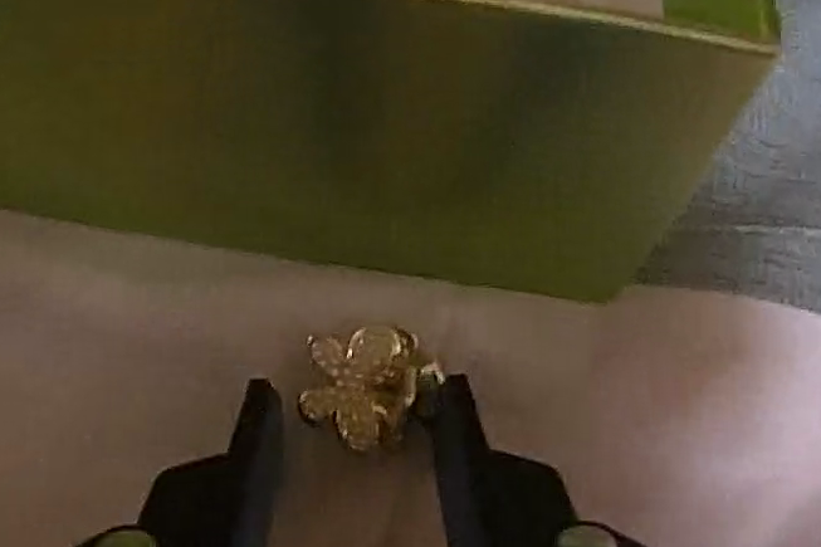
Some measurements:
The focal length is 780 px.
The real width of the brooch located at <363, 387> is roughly 0.8 in.
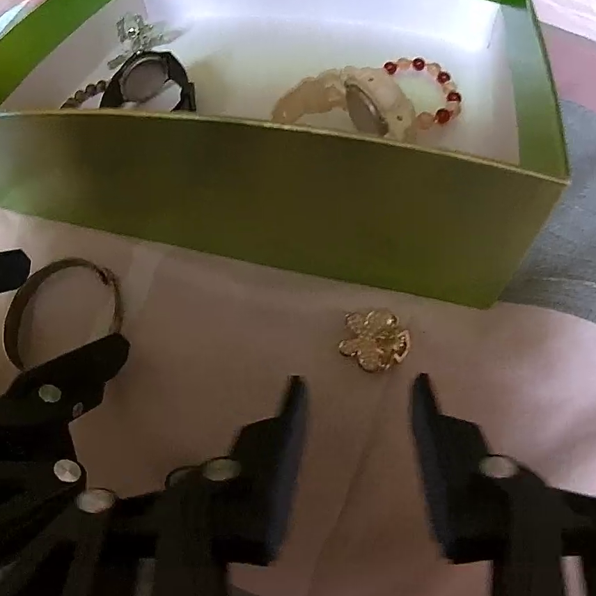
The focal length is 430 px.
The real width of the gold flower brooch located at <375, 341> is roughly 1.0 in.
